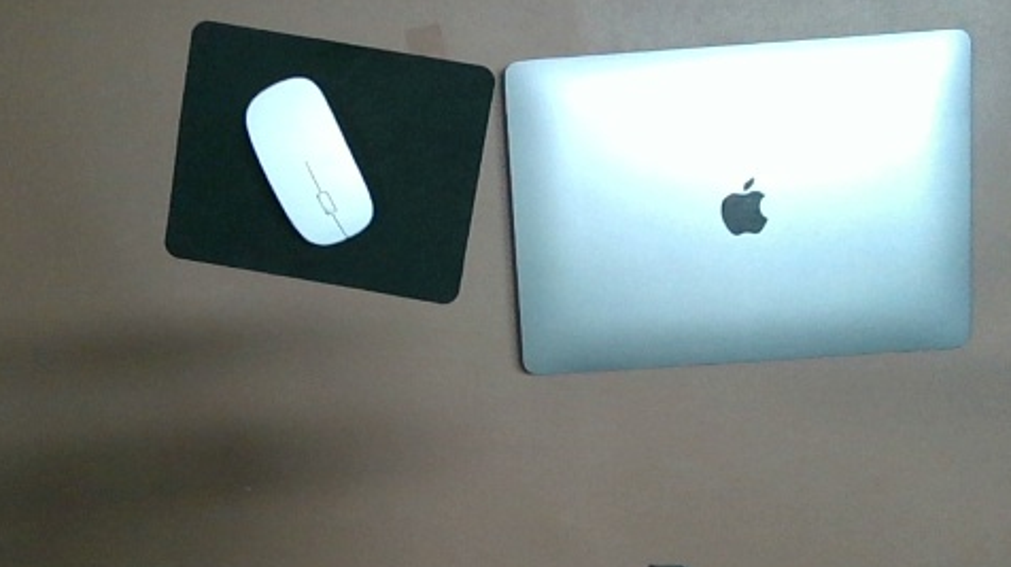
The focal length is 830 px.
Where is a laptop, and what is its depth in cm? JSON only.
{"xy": [735, 202], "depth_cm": 54.7}
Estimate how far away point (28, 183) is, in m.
0.57
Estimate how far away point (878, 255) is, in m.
0.55
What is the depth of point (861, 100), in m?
0.54
